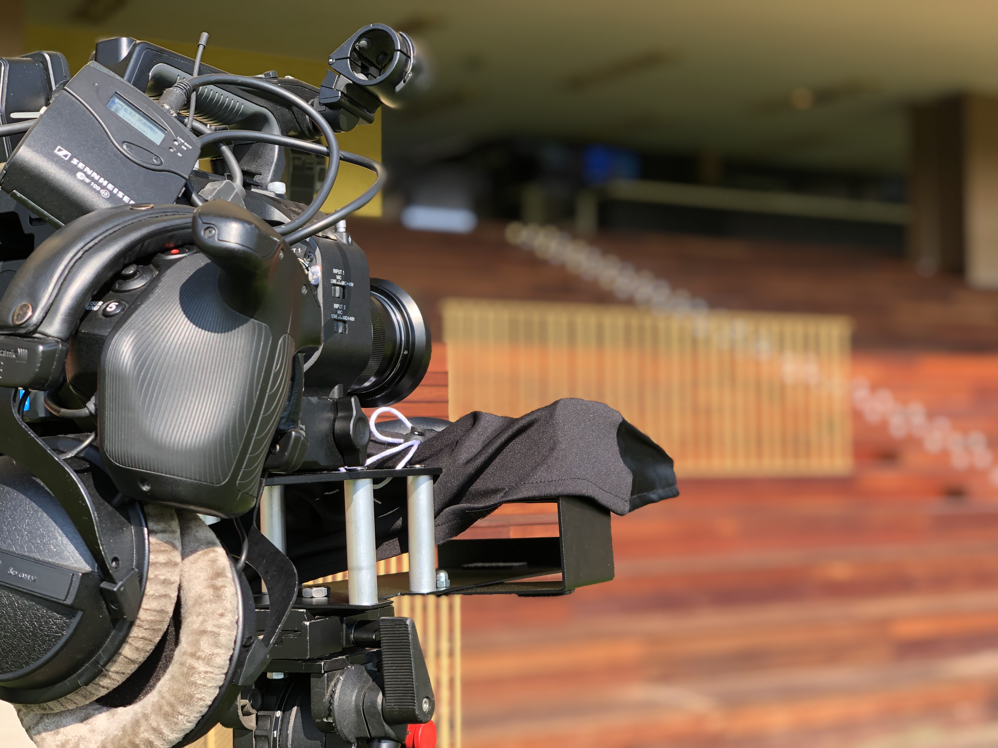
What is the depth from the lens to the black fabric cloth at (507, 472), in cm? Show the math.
Edges: (287, 526), (660, 447)
Actual size across the view ~ 29.7 cm
Size in the image = sqrt((660 - 287)**2 + (526 - 447)**2) = 381 px
Focal length ~ 1070 px
Distance from the camera = focal length * actual size / size in the image = 1070 * 29.7 / 381 = 83.4 cm
